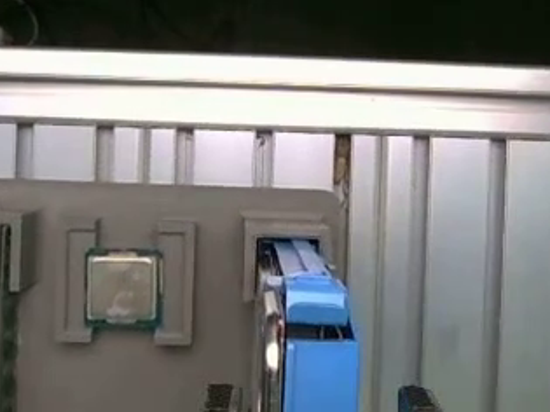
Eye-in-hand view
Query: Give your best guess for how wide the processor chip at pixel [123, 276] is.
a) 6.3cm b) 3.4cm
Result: b)
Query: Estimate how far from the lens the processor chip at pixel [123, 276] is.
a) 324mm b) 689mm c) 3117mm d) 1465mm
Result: a)
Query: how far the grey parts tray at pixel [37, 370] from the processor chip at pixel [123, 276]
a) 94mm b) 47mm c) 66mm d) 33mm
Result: c)
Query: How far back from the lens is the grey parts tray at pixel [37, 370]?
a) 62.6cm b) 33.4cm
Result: b)
